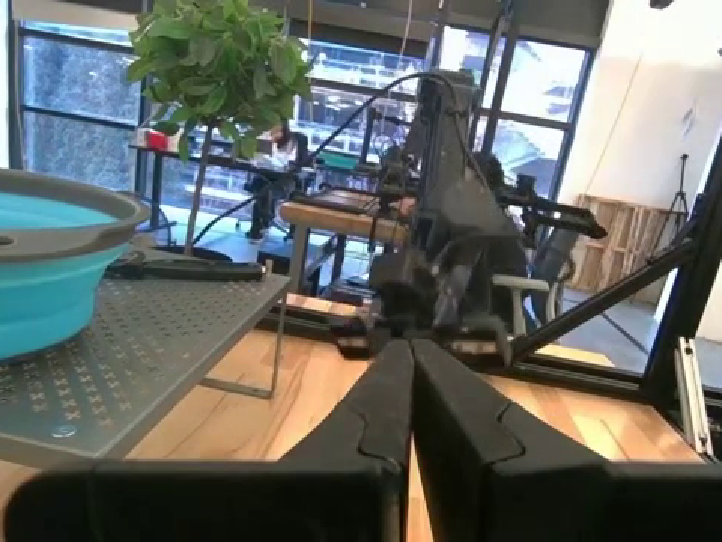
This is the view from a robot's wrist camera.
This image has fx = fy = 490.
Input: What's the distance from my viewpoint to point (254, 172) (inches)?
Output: about 151.4 in
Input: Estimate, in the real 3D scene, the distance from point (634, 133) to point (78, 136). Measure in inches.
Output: about 200.5 in
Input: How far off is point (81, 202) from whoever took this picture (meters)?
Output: about 0.348 m
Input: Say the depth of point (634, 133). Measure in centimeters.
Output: about 415.6 cm
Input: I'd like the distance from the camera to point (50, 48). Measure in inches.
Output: about 178.6 in
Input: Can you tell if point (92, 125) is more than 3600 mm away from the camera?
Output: yep
